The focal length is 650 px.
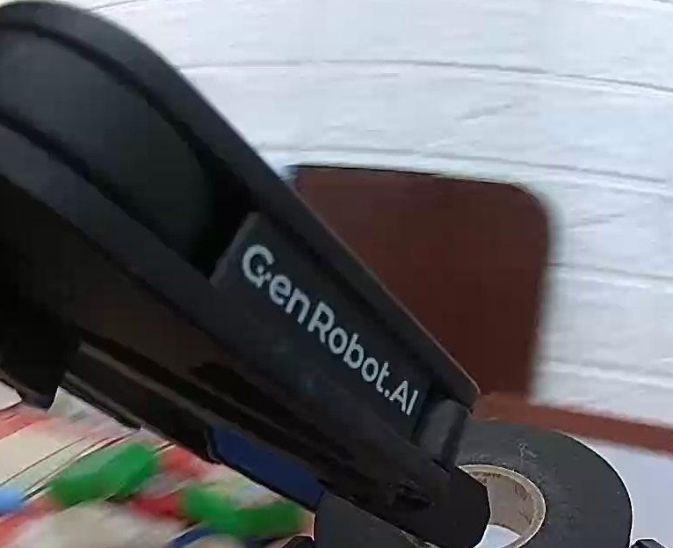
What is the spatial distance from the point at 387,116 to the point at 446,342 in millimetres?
185

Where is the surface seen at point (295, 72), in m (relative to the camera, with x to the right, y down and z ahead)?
(-0.040, -0.170, 0.536)

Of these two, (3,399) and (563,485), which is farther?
(3,399)

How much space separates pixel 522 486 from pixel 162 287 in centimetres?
9.3

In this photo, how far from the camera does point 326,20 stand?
0.524 metres

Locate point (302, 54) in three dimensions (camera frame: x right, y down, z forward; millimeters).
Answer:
(-35, -185, 533)

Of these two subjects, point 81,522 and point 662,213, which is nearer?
point 81,522

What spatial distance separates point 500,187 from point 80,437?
0.412 metres

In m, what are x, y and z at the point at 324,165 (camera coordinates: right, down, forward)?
(-0.011, -0.085, 0.513)

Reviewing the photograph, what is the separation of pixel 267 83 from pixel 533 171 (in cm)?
23.6

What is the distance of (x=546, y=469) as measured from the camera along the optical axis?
129 millimetres

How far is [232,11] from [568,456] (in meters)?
0.526

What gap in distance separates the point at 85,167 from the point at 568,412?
1.008 ft

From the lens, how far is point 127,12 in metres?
0.593

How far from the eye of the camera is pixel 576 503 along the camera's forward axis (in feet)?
0.391

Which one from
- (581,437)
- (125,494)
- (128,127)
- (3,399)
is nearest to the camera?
(128,127)

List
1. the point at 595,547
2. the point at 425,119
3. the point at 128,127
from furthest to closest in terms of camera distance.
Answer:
the point at 425,119 → the point at 595,547 → the point at 128,127

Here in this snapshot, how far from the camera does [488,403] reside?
333 millimetres

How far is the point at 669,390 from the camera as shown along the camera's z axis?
0.452m

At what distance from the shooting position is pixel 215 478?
0.455 m

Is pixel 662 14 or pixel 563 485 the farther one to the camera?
pixel 662 14

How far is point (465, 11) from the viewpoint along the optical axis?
485 millimetres

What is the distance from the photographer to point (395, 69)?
0.507 meters
